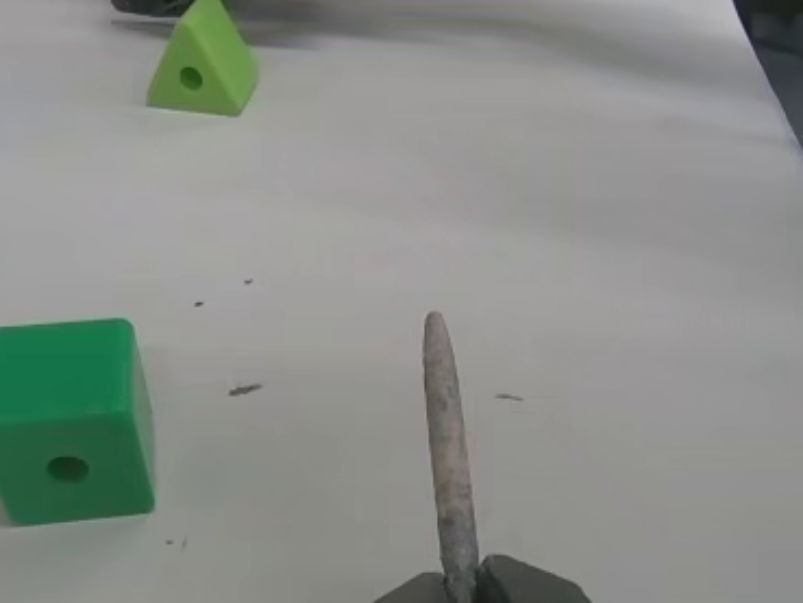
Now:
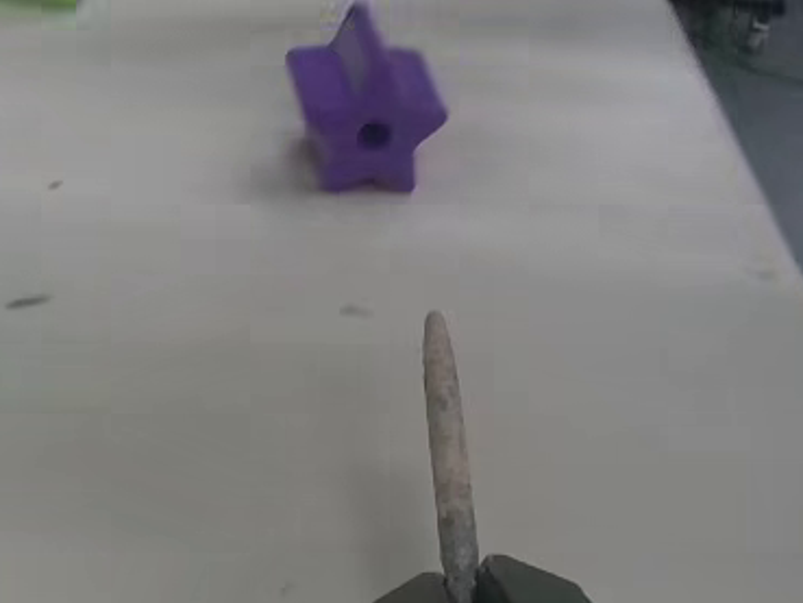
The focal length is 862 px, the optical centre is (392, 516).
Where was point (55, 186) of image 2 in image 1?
[250, 282]
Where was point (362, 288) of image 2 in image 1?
[515, 373]
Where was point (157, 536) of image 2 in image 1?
[373, 592]
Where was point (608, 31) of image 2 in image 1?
[713, 110]
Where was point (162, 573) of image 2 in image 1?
out of view
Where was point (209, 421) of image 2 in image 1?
[402, 494]
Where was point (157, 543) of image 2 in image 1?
[374, 598]
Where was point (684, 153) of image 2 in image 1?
[788, 234]
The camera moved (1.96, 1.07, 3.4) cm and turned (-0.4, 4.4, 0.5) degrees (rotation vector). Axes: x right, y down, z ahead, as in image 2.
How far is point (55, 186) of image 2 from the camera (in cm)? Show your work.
Match in image 1: (250, 282)
Lens distortion: small
With the camera's turn undone = (250, 282) rotated by (0.4, -4.4, -0.5) degrees = (179, 273)
Parallax in x = 179 - 55 = 124 px
Pixels from centre = 179 - 392 = -213 px
Depth = (focal length · move right - pixels from centre · move ahead) / parallax = (862 · 1.96 - (-213) · 3.4) / 124 = (1689.52 - (-724.2)) / 124 = 2413.72 / 124 = 19.5 cm
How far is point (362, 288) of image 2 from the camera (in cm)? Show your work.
Match in image 1: (515, 373)
Lens distortion: small
With the camera's turn undone = (515, 373) rotated by (0.4, -4.4, -0.5) degrees = (447, 367)
Parallax in x = 447 - 362 = 85 px
Pixels from centre = 447 - 392 = 55 px
Depth = (focal length · move right - pixels from centre · move ahead) / parallax = (862 · 1.96 - 55 · 3.4) / 85 = (1689.52 - 187) / 85 = 1502.52 / 85 = 17.7 cm
